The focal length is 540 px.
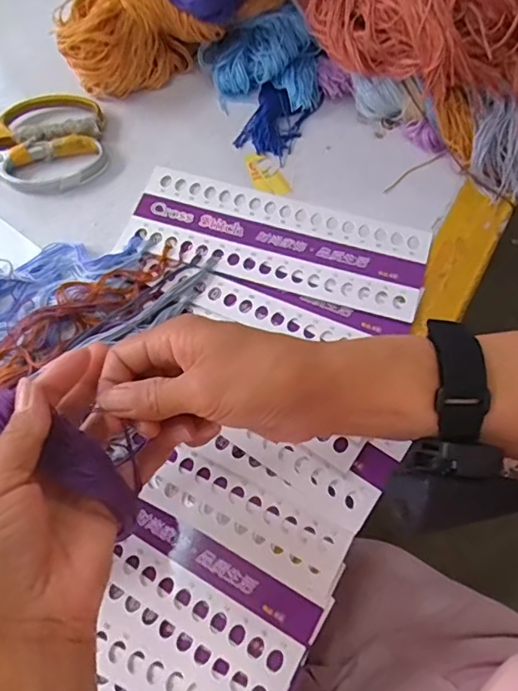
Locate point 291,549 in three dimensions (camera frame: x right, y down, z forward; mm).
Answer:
(21, 133, 347)

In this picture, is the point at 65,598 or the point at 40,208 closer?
the point at 65,598

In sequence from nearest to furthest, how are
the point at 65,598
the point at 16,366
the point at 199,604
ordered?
the point at 65,598, the point at 199,604, the point at 16,366

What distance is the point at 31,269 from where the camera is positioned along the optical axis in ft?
1.408

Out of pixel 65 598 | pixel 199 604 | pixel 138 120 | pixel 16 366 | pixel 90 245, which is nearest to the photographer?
pixel 65 598

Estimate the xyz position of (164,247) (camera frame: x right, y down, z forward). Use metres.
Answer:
(-0.077, -0.080, 0.434)

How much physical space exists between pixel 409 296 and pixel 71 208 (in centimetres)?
29.2

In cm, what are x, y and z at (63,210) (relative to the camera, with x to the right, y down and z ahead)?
(-16.7, -11.5, 45.7)

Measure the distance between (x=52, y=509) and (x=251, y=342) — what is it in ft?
0.437

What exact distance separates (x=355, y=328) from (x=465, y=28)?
9.10 inches

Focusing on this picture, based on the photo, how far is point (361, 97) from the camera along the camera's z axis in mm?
469

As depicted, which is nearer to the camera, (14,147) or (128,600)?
(128,600)

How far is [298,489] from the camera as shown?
0.362 metres

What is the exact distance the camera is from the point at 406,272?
0.421 meters

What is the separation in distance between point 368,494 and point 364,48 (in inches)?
13.01

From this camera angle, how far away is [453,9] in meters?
0.383

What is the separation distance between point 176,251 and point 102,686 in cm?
30.4

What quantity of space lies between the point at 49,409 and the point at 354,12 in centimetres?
36.6

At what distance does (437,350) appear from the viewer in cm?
28.4

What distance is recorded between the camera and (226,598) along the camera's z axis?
1.113 feet

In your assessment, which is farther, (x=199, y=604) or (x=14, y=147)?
(x=14, y=147)

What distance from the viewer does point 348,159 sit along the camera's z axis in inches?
18.52

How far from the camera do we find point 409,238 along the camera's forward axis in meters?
0.434
